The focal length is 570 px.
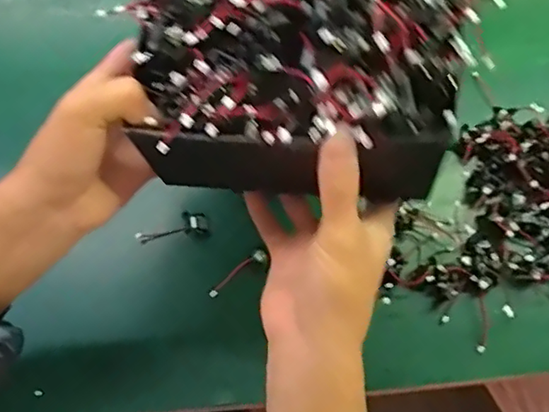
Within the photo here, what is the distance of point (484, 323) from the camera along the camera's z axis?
49.7cm

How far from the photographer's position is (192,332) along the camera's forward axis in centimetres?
50.1

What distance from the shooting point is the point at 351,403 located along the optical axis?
0.326 metres

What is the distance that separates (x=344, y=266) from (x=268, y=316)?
0.184 feet

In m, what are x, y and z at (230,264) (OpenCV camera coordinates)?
(-0.039, 0.052, 0.503)

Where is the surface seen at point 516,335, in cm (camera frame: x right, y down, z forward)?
(20.3, 10.9, 49.1)

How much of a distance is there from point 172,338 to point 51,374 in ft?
0.359

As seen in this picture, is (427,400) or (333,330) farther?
(427,400)

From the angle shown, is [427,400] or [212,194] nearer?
[212,194]

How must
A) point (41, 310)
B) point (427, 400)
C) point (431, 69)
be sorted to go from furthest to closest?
point (427, 400) → point (41, 310) → point (431, 69)

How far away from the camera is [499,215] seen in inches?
20.11

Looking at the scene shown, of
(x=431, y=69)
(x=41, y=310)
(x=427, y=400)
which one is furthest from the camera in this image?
(x=427, y=400)

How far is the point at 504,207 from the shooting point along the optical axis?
20.06 inches

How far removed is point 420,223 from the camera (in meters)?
0.527

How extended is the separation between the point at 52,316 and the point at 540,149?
0.455 meters

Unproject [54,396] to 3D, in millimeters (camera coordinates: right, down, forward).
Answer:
(-192, 167, 482)

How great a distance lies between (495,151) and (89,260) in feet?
1.258

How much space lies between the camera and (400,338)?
499 mm

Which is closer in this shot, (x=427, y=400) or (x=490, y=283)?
(x=490, y=283)

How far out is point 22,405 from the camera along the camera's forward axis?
18.68 inches

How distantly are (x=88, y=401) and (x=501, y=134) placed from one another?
44.7 cm

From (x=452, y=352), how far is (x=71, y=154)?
35.5cm

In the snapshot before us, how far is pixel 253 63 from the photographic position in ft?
1.036
